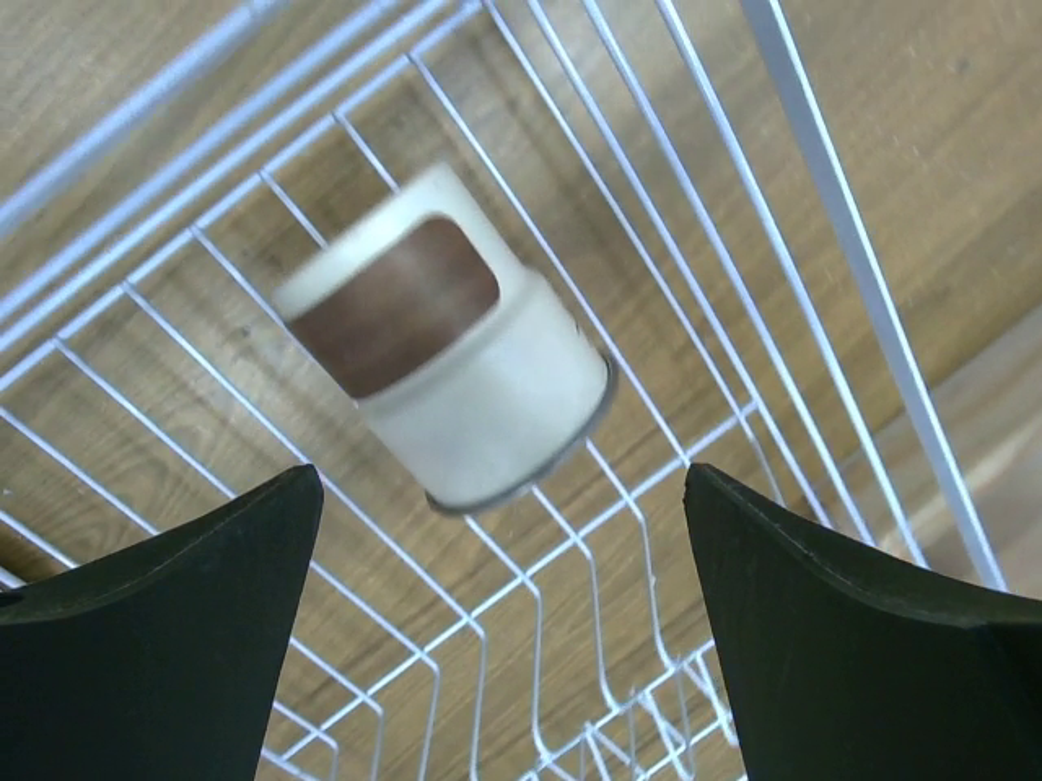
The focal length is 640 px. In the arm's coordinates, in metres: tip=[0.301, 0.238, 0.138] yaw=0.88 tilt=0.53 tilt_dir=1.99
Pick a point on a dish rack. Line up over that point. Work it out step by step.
Dish rack: at (523, 641)
Spot straight below the gripper: (473, 421)
Gap right in the picture ≈ 0.037 m
Gap up in the picture ≈ -0.175 m
Picture right, in the arm's axes = (cos(yaw), sin(yaw)) = (cos(0.88), sin(0.88)) = (0.637, 0.771)
Picture up, in the arm's axes = (-sin(yaw), cos(yaw)) = (-0.771, 0.637)
Move = gap right * picture right + gap up * picture up = 0.037 * (0.637, 0.771) + (-0.175) * (-0.771, 0.637) = (0.158, -0.083) m
Target = tip + move = (0.301, 0.238) + (0.158, -0.083) = (0.459, 0.155) m
Length of the move = sqrt(0.158^2 + (-0.083)^2) = 0.178 m
Lined up to begin with (within 0.02 m)? 0.178 >= 0.02, so no
